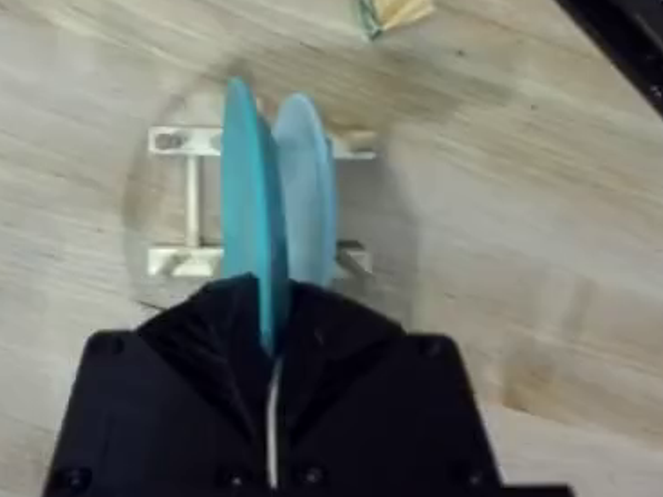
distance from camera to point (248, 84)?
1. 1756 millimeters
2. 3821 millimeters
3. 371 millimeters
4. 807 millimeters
3
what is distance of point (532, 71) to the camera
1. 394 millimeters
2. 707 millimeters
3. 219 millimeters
1
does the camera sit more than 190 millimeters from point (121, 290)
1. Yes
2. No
1
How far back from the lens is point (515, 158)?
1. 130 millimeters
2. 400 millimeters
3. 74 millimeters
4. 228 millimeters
2
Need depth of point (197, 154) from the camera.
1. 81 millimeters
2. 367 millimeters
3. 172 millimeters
2
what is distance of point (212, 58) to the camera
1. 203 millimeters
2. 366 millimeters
2
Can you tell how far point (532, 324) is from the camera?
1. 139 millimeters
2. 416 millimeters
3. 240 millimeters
2
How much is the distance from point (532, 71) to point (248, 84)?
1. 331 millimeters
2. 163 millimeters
2
